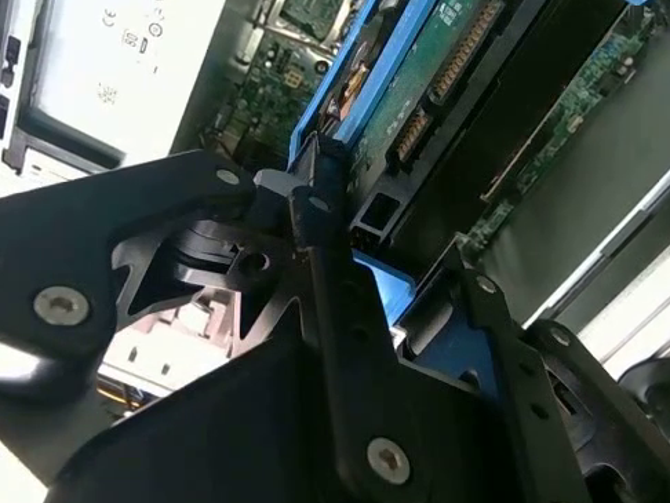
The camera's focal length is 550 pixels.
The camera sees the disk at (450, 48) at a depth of 0.115 m.
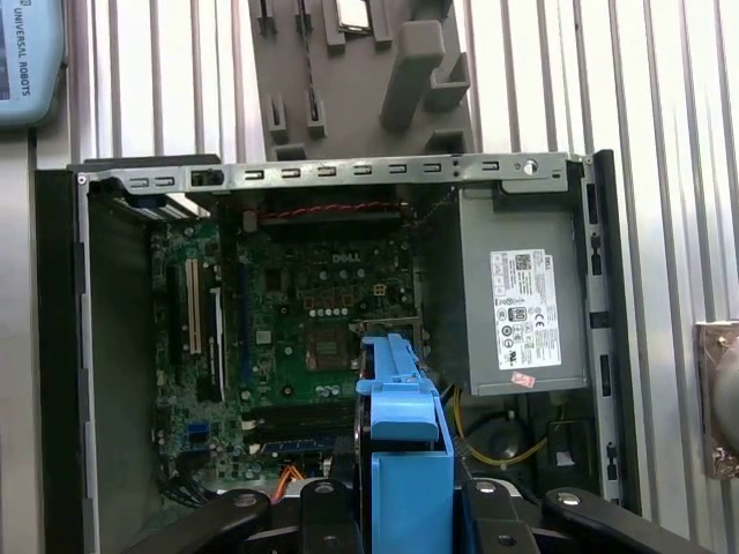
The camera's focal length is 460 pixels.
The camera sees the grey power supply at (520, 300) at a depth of 0.301 m.
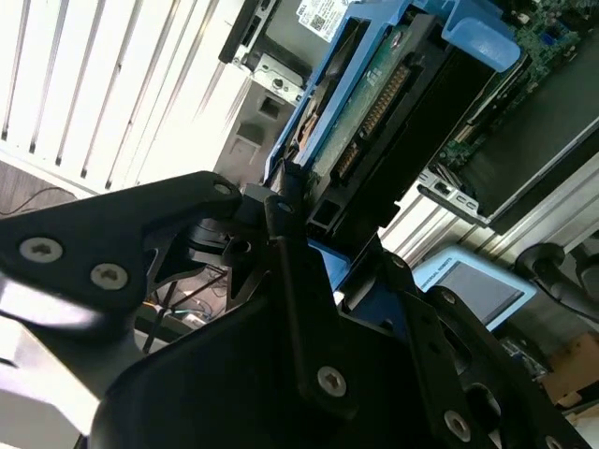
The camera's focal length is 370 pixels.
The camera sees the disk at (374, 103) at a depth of 0.114 m.
